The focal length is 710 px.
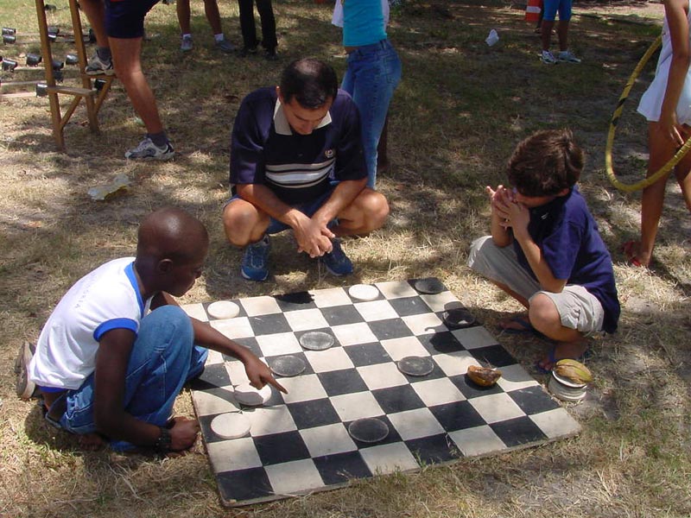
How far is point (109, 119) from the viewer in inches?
206

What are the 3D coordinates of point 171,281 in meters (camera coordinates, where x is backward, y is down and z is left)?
(-2.14, 0.07, 0.53)

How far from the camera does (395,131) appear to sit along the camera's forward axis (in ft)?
17.5

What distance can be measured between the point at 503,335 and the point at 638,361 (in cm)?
57

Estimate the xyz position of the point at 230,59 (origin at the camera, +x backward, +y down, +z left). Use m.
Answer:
(-6.80, -1.92, 1.11)

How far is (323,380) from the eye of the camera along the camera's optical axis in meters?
2.71

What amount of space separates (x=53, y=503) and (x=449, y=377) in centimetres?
147

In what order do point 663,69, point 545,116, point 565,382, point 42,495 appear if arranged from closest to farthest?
1. point 42,495
2. point 565,382
3. point 663,69
4. point 545,116

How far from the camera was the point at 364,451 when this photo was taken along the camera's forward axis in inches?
92.8

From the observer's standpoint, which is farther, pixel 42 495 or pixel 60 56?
pixel 60 56

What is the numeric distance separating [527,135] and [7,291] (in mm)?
3811

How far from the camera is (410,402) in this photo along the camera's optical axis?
2.62 metres

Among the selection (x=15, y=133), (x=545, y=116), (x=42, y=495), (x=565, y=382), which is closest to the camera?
(x=42, y=495)

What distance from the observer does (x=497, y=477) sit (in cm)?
231

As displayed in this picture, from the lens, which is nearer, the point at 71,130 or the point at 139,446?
the point at 139,446

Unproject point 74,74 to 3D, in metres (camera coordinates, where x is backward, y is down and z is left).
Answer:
(-6.18, -1.61, 2.36)

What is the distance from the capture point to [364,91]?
152 inches

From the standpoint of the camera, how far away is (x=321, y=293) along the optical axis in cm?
332

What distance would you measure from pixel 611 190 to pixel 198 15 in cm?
576

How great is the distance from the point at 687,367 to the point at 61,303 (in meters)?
2.44

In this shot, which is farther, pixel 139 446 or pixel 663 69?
pixel 663 69

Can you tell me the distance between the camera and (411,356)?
287 cm

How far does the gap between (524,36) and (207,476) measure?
25.9ft
